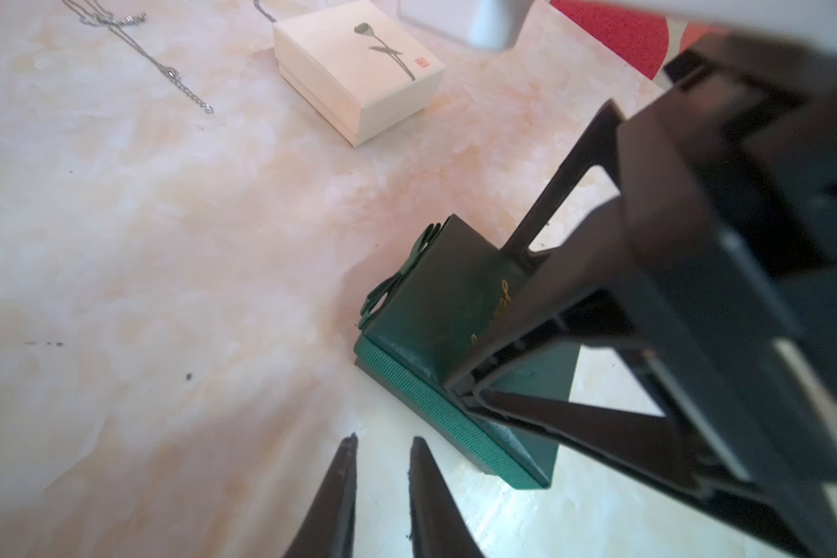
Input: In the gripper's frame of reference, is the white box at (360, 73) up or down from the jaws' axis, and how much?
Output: It's 10.4 cm up.
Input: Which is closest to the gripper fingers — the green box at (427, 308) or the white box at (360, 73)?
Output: The green box is the nearer one.
